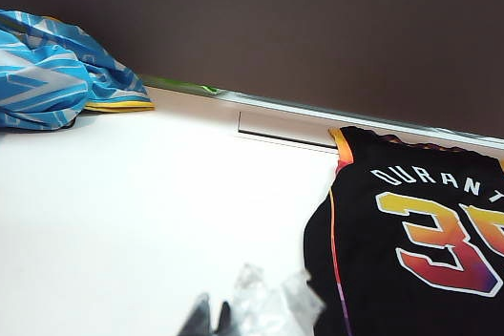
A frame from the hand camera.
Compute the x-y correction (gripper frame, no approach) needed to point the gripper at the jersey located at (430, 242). To line the gripper up with the jersey located at (430, 242) in its own frame, it should move 19.3 cm to the right and 24.1 cm down.
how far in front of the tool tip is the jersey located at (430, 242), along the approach The remaining forward travel before the fingers are even with the jersey located at (430, 242) is 29.4 cm.
